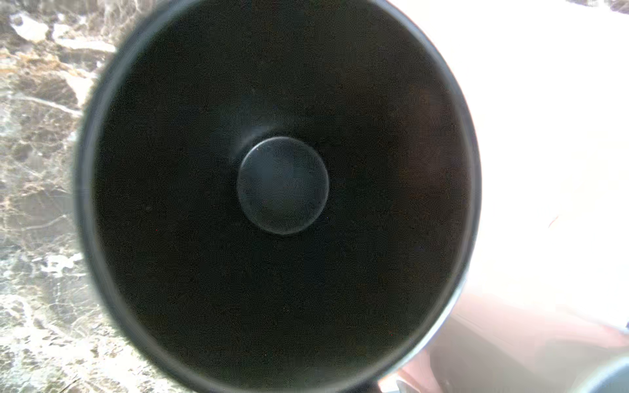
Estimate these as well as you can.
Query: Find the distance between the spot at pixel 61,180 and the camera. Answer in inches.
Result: 5.1in
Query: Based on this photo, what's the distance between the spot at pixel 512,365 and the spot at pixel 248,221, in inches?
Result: 10.5in
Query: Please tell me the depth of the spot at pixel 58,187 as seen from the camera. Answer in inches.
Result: 5.1in
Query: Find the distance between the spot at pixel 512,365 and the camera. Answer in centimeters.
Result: 20.1cm
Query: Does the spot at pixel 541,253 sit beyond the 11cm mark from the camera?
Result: Yes
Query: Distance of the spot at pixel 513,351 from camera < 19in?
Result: Yes
